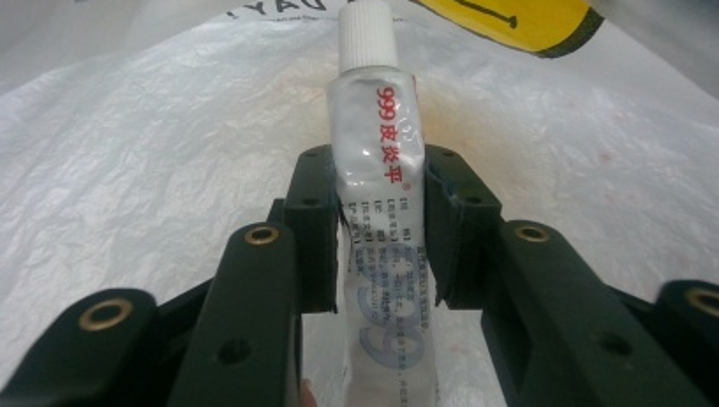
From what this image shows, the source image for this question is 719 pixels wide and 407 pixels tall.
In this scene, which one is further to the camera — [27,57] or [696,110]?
[696,110]

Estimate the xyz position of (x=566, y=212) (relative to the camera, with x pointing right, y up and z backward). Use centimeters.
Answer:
(9.2, -0.4, -16.9)

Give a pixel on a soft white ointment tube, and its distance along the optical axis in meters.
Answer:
[383, 221], 0.097 meters

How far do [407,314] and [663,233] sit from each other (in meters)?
0.139

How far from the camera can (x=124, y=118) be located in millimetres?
171

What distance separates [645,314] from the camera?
0.069 metres

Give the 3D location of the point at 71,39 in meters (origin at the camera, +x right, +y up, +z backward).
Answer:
(-0.152, 0.087, -0.197)

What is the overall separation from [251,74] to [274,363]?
0.175 metres

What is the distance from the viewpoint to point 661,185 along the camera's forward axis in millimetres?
183

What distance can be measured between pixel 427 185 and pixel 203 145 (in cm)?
11.3

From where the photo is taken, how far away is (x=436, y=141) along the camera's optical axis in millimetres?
186

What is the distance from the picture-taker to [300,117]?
185mm

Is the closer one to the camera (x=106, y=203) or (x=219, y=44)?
(x=106, y=203)

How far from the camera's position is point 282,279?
0.212 ft

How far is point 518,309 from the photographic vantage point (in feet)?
0.217

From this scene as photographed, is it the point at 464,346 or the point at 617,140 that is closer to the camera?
the point at 464,346

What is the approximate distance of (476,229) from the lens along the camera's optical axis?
3.23 inches

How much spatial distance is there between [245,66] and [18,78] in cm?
10.7
